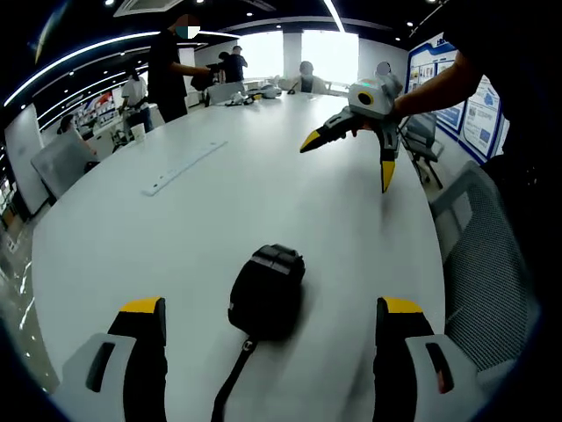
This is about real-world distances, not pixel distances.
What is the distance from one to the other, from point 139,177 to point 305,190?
0.447m

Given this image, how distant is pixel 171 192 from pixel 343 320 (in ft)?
1.265

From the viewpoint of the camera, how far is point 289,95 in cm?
137.9

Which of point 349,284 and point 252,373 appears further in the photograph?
point 349,284

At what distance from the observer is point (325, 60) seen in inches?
152.45

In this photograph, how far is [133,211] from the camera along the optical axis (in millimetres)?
304

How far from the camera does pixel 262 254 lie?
146 mm

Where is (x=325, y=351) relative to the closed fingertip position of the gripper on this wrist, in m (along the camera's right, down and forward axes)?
(0.047, 0.083, 0.035)

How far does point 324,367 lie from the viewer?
13.7 centimetres

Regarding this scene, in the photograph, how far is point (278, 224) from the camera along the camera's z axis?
28.3cm

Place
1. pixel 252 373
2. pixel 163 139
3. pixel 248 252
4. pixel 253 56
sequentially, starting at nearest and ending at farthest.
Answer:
pixel 252 373, pixel 248 252, pixel 163 139, pixel 253 56

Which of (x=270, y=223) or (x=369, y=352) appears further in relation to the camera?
(x=270, y=223)

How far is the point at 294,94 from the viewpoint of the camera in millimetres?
1469

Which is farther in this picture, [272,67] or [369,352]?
[272,67]

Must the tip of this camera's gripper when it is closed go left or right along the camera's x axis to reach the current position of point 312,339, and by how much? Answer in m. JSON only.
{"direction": "right", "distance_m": 0.034}

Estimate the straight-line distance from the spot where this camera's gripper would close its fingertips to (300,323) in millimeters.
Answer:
87

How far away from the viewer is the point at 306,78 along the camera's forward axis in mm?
1639

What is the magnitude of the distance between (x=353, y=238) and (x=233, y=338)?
21.4 cm

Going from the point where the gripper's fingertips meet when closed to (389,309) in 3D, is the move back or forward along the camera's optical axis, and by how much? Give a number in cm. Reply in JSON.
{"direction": "back", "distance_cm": 3.2}

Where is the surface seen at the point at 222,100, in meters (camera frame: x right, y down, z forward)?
(-0.405, -0.852, 1.147)

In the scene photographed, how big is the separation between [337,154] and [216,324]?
480 millimetres

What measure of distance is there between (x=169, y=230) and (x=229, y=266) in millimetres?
131

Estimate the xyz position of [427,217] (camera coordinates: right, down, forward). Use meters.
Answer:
(0.314, 0.005, 0.293)

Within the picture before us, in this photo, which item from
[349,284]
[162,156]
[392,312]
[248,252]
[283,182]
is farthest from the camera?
[162,156]

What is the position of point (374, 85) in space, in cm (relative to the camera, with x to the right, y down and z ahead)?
(14.9, -19.7, 20.1)

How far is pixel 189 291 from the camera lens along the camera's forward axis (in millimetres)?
198

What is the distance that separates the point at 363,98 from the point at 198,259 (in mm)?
348
